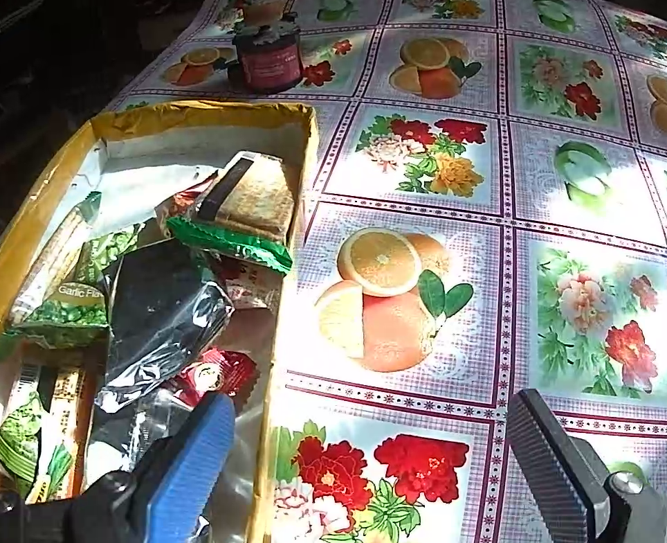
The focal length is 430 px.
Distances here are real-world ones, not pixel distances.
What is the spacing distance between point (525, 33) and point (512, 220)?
0.24 m

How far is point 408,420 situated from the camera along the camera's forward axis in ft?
0.59

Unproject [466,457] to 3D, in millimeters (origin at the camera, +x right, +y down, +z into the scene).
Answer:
(57, 82, 168)

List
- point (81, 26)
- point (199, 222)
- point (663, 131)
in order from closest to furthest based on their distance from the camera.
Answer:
point (199, 222), point (663, 131), point (81, 26)

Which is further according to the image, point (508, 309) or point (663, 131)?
point (663, 131)

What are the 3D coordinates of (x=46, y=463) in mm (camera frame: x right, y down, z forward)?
(-123, 77, 135)

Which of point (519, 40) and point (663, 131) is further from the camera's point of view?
point (519, 40)

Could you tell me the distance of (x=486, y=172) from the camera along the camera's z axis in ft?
0.89

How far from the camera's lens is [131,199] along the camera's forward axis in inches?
11.05

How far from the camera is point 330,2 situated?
42.3cm

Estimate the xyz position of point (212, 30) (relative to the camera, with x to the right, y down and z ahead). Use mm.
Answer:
(-158, -304, 462)

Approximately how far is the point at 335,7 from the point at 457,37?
0.500 feet

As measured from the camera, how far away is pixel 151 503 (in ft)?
0.22

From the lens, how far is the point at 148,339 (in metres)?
0.17

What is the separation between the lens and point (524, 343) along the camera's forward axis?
0.20m

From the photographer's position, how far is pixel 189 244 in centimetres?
19.1

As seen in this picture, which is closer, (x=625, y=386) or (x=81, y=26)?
(x=625, y=386)

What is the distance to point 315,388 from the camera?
195 millimetres

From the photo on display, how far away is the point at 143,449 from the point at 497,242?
214mm

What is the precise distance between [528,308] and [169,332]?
0.18 meters

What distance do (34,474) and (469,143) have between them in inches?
12.84

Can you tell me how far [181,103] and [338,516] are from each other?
280mm

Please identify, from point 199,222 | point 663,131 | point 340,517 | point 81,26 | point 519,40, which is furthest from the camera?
point 81,26
